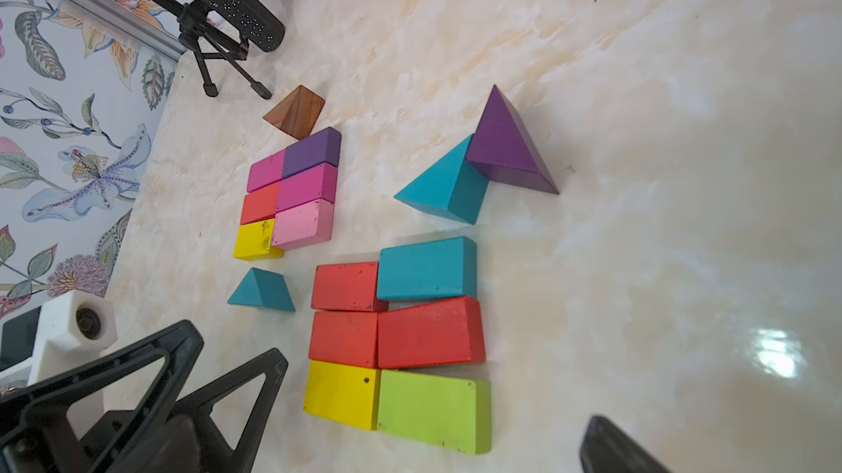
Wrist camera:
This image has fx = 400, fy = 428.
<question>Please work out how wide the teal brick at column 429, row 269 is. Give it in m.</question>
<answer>~0.032 m</answer>
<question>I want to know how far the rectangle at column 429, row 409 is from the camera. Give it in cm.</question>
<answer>~21.3 cm</answer>
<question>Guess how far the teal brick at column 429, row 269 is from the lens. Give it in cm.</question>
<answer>~24.2 cm</answer>
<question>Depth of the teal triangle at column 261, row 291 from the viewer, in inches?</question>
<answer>~12.9 in</answer>
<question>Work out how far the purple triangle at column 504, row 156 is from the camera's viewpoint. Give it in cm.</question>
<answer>~21.7 cm</answer>
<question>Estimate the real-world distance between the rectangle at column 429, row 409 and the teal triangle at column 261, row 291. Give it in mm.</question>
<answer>~177 mm</answer>
